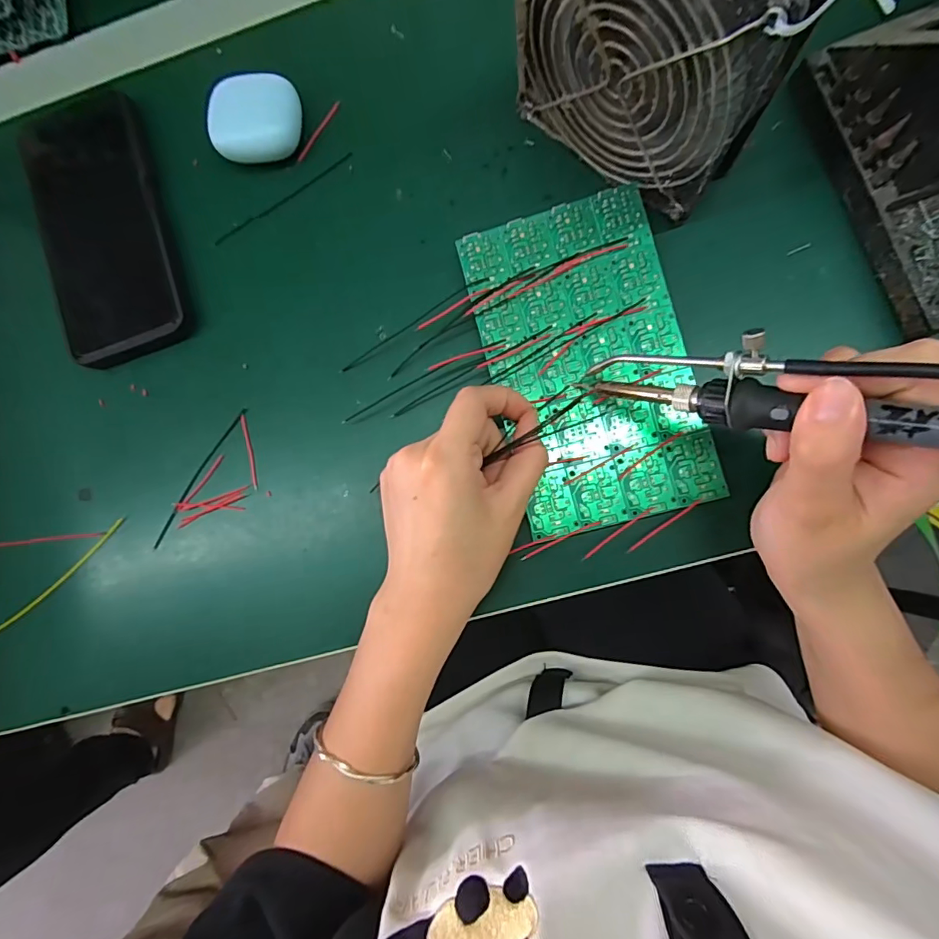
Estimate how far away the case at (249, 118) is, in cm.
29.1
